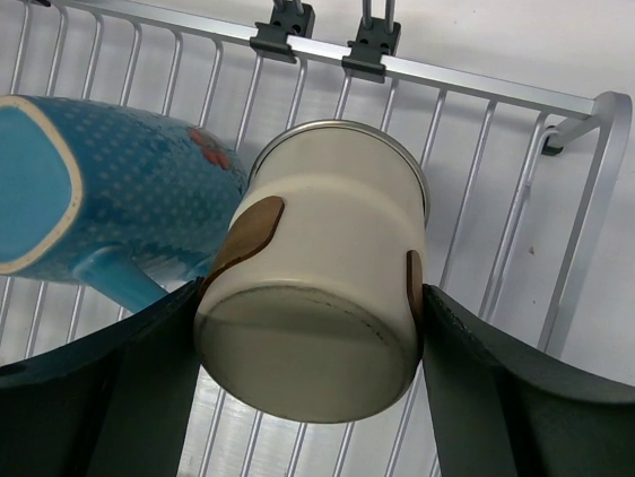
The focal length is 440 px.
### I'd like to know the distance between the tan cup at x=321, y=236 and the blue mug at x=107, y=202.
1) 48 mm
2) 75 mm
2)

### Verify: the blue mug at x=107, y=202 has smaller depth from the camera than the tan cup at x=321, y=236.
1) No
2) Yes
1)

### Depth estimate for the dish rack at x=480, y=80, please.
1) 26 mm
2) 97 mm
3) 185 mm
4) 51 mm
3)

### Let me know the depth of the surface at x=605, y=55.
1) 239 mm
2) 359 mm
1)

